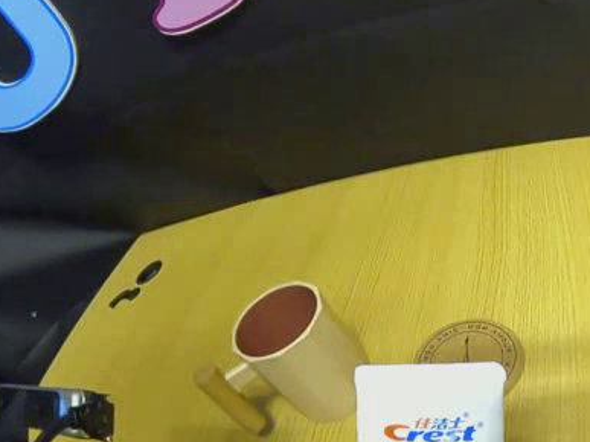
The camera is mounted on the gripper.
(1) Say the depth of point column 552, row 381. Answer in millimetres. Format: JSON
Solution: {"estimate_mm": 290}
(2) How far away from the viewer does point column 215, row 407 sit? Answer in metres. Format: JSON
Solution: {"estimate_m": 0.45}
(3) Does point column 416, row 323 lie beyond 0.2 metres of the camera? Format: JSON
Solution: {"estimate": true}
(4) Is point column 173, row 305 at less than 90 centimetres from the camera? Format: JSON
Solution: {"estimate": true}
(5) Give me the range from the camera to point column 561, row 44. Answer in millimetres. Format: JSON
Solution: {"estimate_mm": 442}
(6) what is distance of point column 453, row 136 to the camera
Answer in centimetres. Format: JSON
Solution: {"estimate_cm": 58}
